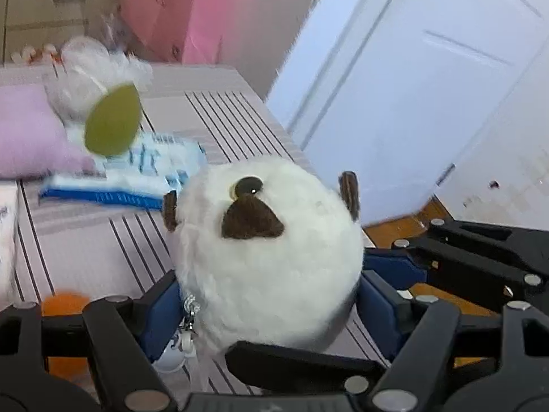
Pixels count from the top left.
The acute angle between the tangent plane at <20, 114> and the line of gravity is 86 deg.
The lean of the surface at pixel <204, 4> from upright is 9 deg.
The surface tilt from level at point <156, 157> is 7 deg.
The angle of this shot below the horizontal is 41 deg.
